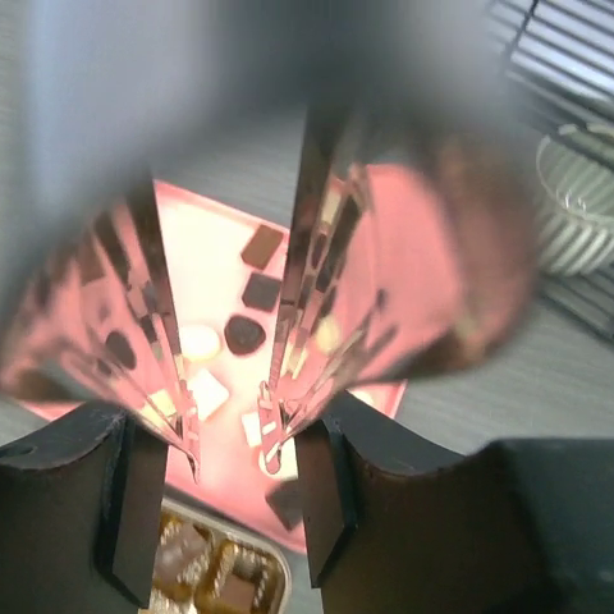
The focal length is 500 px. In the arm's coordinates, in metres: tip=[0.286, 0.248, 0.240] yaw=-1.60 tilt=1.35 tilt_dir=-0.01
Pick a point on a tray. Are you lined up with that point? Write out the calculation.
Tray: at (234, 486)
Spot straight below the gripper: (254, 480)
Gap right in the image ≈ -0.014 m
Gap up in the image ≈ -0.004 m
Image right, in the arm's axes = (cos(yaw), sin(yaw)) = (cos(-1.60), sin(-1.60)) = (-0.029, -1.000)
Image up, in the arm's axes = (-sin(yaw), cos(yaw)) = (1.000, -0.029)
Move = gap right × image right + gap up × image up = -0.014 × (-0.029, -1.000) + (-0.004) × (1.000, -0.029) = (-0.004, 0.014) m
New position = tip + move = (0.286, 0.248) + (-0.004, 0.014) = (0.282, 0.262) m
Length of the move = √((-0.004)² + 0.014²) = 0.015 m
Lined up (within 0.02 m)? 0.015 < 0.02, so yes
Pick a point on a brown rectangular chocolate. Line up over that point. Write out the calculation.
Brown rectangular chocolate: at (257, 255)
Spot straight below the gripper: (254, 480)
Gap right in the image ≈ 0.003 m
Gap up in the image ≈ 0.175 m
Image right, in the arm's axes = (cos(yaw), sin(yaw)) = (cos(-1.60), sin(-1.60)) = (-0.029, -1.000)
Image up, in the arm's axes = (-sin(yaw), cos(yaw)) = (1.000, -0.029)
Move = gap right × image right + gap up × image up = 0.003 × (-0.029, -1.000) + 0.175 × (1.000, -0.029) = (0.175, -0.008) m
New position = tip + move = (0.286, 0.248) + (0.175, -0.008) = (0.461, 0.240) m
Length of the move = √(0.175² + (-0.008)²) = 0.175 m
Lined up before moving (within 0.02 m)? 0.175 ≥ 0.02, so no
